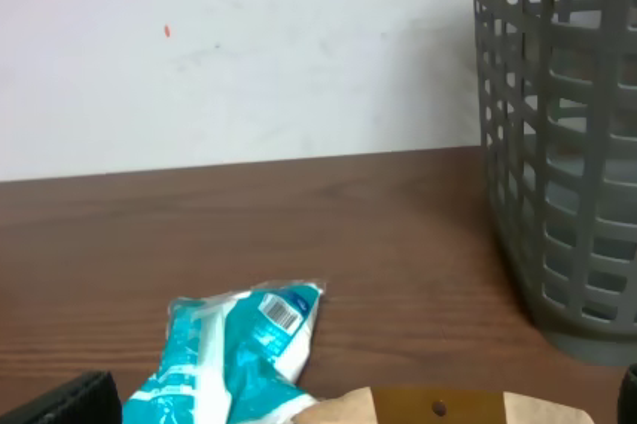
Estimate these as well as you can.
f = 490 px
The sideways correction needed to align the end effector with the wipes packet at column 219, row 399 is seven centimetres left.
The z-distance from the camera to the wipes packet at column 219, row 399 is twenty-six centimetres.
